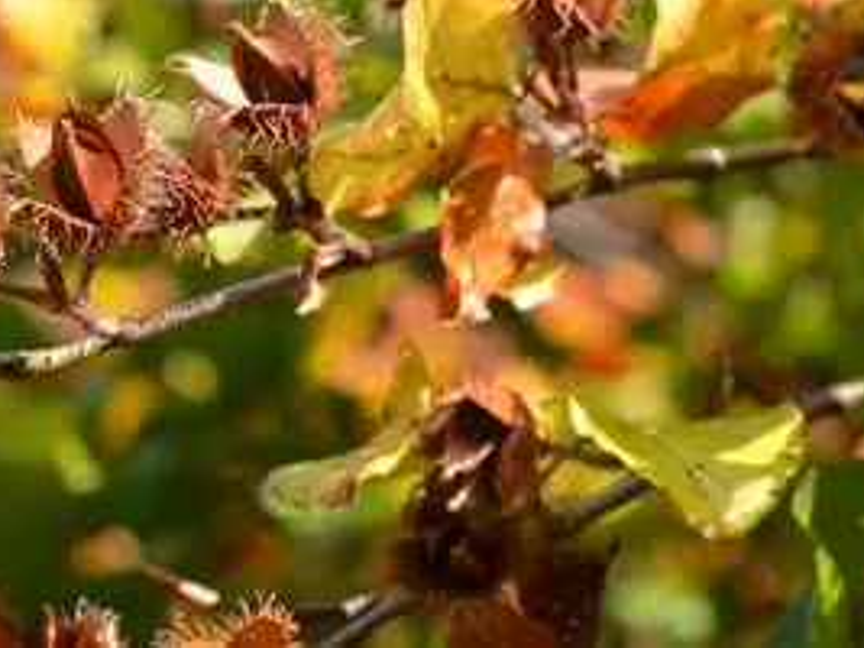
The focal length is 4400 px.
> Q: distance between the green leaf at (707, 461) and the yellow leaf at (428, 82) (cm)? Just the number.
6.4
